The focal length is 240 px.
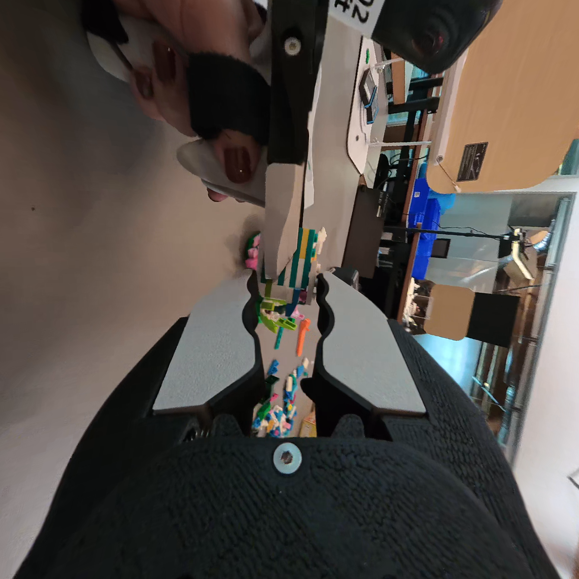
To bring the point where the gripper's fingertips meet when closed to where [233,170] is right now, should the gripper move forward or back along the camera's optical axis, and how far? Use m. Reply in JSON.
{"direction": "back", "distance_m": 0.038}

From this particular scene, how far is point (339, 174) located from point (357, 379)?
48.1 centimetres

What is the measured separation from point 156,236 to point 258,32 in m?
0.126

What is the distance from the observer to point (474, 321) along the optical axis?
147.7cm

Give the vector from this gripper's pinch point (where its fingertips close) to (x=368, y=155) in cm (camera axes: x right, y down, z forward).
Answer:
(20.9, -34.4, 49.3)

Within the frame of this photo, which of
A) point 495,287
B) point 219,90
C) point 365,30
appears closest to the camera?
point 219,90

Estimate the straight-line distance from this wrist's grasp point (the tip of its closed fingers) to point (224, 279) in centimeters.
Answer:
11.5

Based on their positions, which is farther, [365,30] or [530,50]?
[530,50]

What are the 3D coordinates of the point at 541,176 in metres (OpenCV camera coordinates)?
(0.503, -0.226, 0.485)

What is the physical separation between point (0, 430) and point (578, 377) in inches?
177.73

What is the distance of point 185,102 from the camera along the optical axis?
114mm

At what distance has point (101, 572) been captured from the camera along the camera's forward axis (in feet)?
0.121

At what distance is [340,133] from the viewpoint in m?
0.438

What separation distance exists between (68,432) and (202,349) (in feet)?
0.449

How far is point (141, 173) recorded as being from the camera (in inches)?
6.05

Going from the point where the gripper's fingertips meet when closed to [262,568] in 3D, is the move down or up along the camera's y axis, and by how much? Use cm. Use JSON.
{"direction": "down", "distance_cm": 5.1}

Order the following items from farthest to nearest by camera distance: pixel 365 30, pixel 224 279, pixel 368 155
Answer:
pixel 368 155
pixel 224 279
pixel 365 30

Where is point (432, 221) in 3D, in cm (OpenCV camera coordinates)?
(117.5, -55.9, 199.5)

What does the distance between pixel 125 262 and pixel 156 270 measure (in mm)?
22

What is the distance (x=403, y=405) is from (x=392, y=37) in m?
0.183

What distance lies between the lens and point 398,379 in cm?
7.0

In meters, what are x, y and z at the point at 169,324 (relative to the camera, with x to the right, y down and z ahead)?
(-0.095, 0.028, 0.193)

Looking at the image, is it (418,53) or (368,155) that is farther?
(368,155)

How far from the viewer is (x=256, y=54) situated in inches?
3.81

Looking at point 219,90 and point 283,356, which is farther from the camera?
point 283,356

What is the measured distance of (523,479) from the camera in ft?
9.723

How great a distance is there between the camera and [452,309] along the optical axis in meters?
1.554
